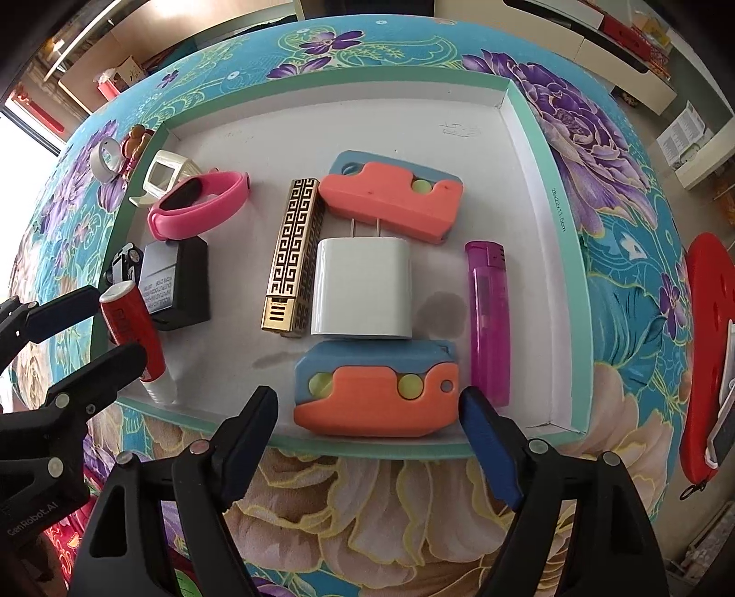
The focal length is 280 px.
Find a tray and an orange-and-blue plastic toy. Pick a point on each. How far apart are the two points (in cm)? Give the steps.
Tray: at (468, 125), depth ≈ 15.6 cm
Orange-and-blue plastic toy: at (356, 388), depth ≈ 11.3 cm
Offset across the image ≈ 18.1 cm
Depth offset = 15.6 - 11.3 = 4.3 cm
Straight-line distance = √(offset across the image² + depth offset²) = √(18.1² + 4.3²) = 18.6 cm
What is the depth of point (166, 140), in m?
0.169
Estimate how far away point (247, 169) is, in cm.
16.5
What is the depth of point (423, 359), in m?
0.114
